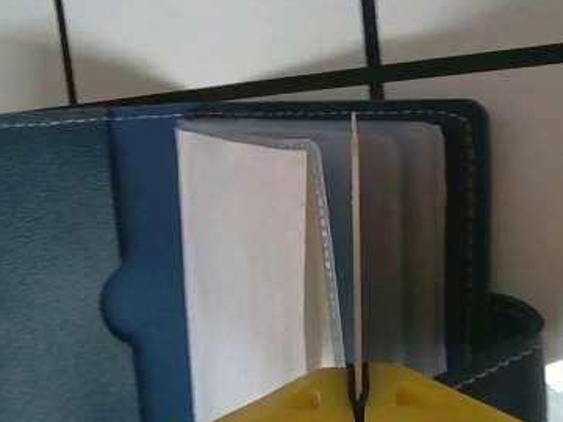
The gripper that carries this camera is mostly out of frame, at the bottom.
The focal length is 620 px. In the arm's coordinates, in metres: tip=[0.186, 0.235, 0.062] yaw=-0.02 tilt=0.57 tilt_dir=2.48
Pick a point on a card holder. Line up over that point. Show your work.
Card holder: pixel (28, 235)
Spot straight below the gripper: (446, 317)
Offset right in the picture: about -0.105 m
Offset up in the picture: about 0.013 m
Picture right, in the arm's axes = (cos(yaw), sin(yaw)) = (cos(-0.02), sin(-0.02)) = (1.000, -0.020)
Picture up, in the arm's axes = (-sin(yaw), cos(yaw)) = (0.020, 1.000)
Move = offset right * picture right + offset up * picture up = -0.105 * (1.000, -0.020) + 0.013 * (0.020, 1.000) = (-0.105, 0.015) m
Target = tip + move = (0.186, 0.235) + (-0.105, 0.015) = (0.081, 0.250) m
Length of the move = sqrt((-0.105)^2 + 0.015^2) = 0.106 m
Lined up before moving (within 0.02 m)? 0.106 >= 0.02, so no
